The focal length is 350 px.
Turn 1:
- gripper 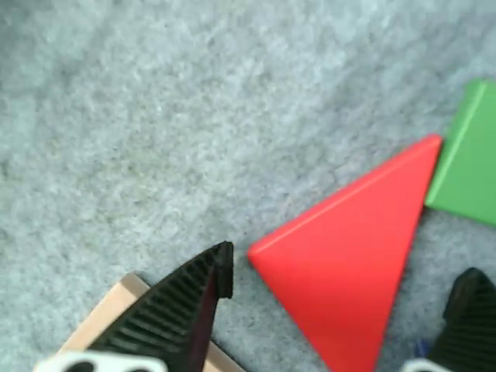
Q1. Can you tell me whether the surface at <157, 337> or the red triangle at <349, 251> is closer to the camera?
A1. surface at <157, 337>

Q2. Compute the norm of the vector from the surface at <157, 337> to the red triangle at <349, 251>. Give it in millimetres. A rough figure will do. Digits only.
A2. 58

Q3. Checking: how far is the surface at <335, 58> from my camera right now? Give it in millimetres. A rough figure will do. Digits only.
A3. 101

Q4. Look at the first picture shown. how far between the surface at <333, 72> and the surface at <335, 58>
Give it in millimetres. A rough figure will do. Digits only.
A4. 4

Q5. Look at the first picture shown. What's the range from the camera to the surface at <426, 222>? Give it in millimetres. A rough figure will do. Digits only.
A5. 109

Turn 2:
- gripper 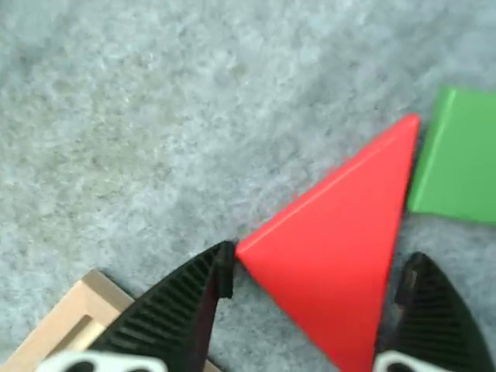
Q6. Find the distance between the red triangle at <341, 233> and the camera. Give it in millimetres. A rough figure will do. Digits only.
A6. 99

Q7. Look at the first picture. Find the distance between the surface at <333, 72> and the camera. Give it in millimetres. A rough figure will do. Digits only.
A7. 102

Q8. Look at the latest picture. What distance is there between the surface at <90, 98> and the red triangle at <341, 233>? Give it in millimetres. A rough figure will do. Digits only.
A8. 87

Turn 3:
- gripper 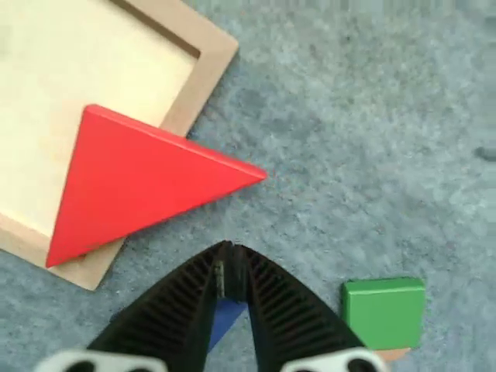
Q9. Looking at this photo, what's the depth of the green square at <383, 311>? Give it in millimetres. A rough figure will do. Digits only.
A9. 158

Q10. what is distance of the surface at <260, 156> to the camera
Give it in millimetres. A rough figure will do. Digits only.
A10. 142

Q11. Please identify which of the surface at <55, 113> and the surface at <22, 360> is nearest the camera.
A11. surface at <55, 113>

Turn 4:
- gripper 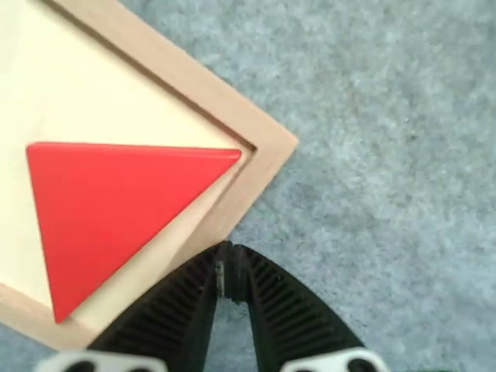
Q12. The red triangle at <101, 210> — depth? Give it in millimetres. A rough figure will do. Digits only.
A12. 114

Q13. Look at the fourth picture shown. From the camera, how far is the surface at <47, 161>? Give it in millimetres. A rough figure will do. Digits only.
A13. 112

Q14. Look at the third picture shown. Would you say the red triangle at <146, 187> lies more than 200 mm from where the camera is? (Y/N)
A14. N

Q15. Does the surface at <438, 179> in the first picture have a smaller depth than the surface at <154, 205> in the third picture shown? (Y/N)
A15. Y

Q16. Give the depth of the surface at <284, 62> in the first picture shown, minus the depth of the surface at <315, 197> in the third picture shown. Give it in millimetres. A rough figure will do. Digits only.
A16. -45

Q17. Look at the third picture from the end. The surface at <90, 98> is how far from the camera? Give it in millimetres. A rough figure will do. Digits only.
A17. 110

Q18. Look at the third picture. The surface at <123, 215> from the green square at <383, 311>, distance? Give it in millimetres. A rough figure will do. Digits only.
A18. 119

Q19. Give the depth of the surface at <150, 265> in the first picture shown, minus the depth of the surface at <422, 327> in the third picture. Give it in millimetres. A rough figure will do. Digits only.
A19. -40

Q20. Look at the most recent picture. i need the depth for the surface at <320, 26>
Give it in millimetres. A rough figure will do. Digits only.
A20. 109

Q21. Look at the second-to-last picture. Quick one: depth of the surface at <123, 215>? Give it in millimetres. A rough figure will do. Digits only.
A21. 128

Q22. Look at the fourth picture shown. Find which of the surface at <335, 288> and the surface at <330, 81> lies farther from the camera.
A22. surface at <335, 288>

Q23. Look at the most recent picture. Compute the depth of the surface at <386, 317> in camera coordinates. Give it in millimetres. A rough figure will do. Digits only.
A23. 145

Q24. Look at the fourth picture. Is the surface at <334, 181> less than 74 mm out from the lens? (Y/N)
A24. N

